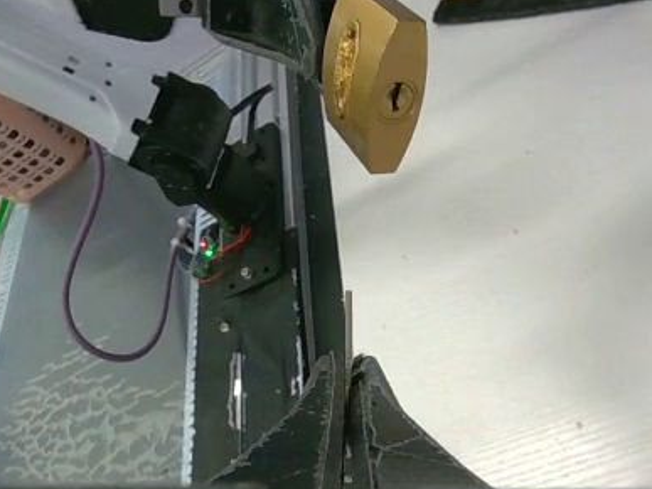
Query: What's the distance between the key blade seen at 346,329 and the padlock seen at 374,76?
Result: About 34.4 cm apart.
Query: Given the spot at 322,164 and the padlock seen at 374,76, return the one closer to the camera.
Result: Looks like the padlock seen at 374,76.
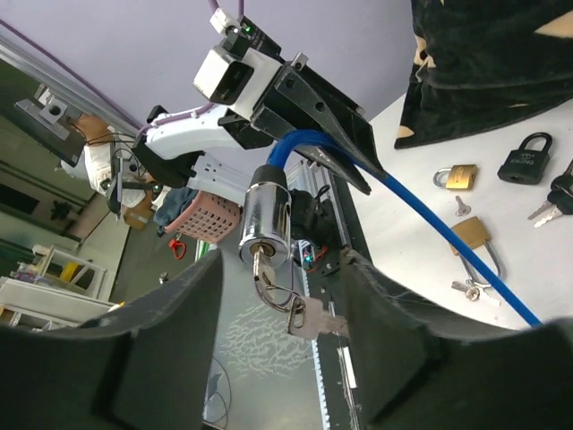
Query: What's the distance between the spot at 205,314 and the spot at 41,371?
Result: About 7.2 cm apart.
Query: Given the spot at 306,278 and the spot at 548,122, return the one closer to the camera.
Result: Looks like the spot at 548,122.
